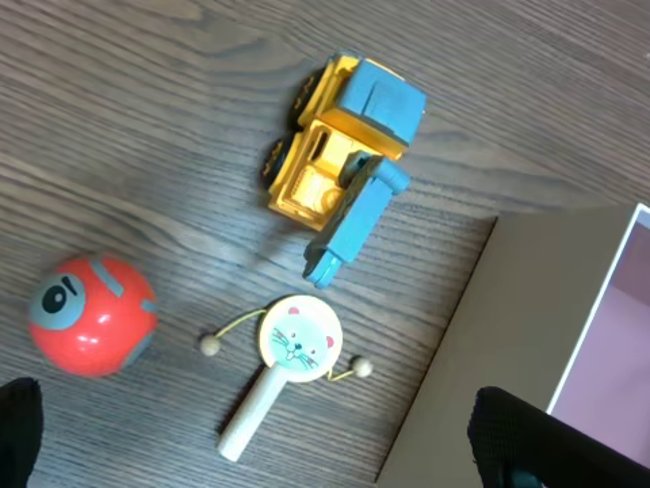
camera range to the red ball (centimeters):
19.7
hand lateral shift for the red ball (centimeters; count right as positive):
-7.5
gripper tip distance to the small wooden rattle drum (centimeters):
16.9
